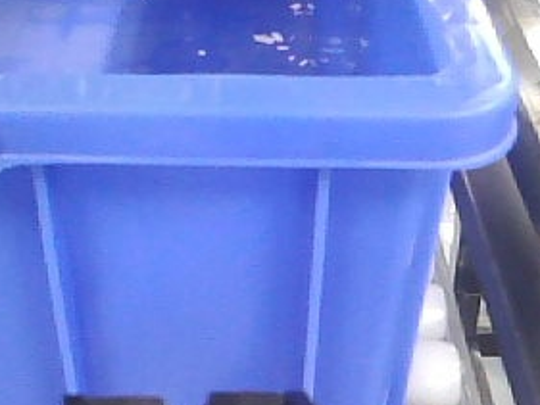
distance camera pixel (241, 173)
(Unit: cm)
It's roughly 22.7 cm from the lens.
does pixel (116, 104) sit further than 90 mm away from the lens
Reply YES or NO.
YES
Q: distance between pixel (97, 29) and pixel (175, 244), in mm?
I get 400 mm.
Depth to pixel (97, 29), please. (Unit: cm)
That's 61.3 cm.
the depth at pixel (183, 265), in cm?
24.9 cm from the camera.
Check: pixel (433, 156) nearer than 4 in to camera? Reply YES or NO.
NO
